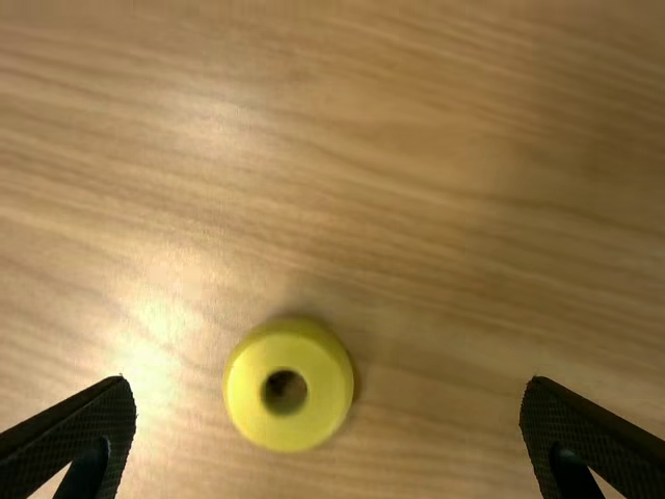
What's the camera's distance to the spot at [218, 90], in millimetres? Number only.
=> 162
Can you tell how far the spot at [21, 173] is from the camera, in millimetres? Number only.
=> 164
quick q: the spot at [99, 151] under 400 mm from the cam? Reply YES or NO.
=> YES
What is the Euclidean distance between the spot at [427, 370] and the spot at [133, 445], in millimetres? Number only.
=> 123
what depth is the spot at [133, 445] at
Answer in millimetres. Number only.
=> 163
Estimate the camera's range to the spot at [369, 226]. Answer in millimetres. Number only.
=> 161
